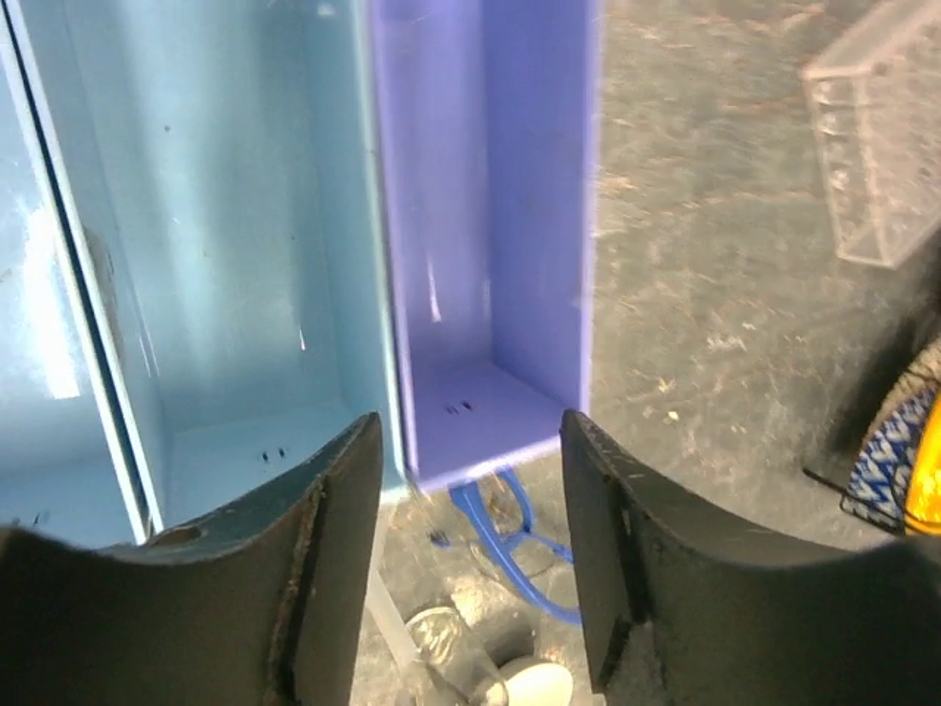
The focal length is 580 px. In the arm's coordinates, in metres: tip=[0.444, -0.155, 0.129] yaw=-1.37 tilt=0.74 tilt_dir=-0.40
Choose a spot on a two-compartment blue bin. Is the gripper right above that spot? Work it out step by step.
Two-compartment blue bin: at (208, 124)
Going straight down, the gripper lands at: (415, 382)
Offset right in the image ≈ -0.048 m
Offset up in the image ≈ 0.081 m
Image right, in the arm's axes = (cos(yaw), sin(yaw)) = (cos(-1.37), sin(-1.37)) = (0.199, -0.980)
Image up, in the arm's axes = (-sin(yaw), cos(yaw)) = (0.980, 0.199)
Move = offset right × image right + offset up × image up = -0.048 × (0.199, -0.980) + 0.081 × (0.980, 0.199) = (0.070, 0.063) m
Target = tip + move = (0.444, -0.155) + (0.070, 0.063) = (0.514, -0.092) m
Length of the move = √(0.070² + 0.063²) = 0.094 m
Lined up (within 0.02 m)? 0.094 ≥ 0.02, so no
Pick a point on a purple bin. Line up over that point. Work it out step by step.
Purple bin: at (485, 81)
Going straight down, the gripper lands at: (415, 382)
Offset right in the image ≈ 0.059 m
Offset up in the image ≈ 0.101 m
Image right, in the arm's axes = (cos(yaw), sin(yaw)) = (cos(-1.37), sin(-1.37)) = (0.199, -0.980)
Image up, in the arm's axes = (-sin(yaw), cos(yaw)) = (0.980, 0.199)
Move = offset right × image right + offset up × image up = 0.059 × (0.199, -0.980) + 0.101 × (0.980, 0.199) = (0.111, -0.038) m
Target = tip + move = (0.444, -0.155) + (0.111, -0.038) = (0.555, -0.193) m
Length of the move = √(0.111² + (-0.038)²) = 0.117 m
Lined up before moving (within 0.02 m)? 0.117 ≥ 0.02, so no
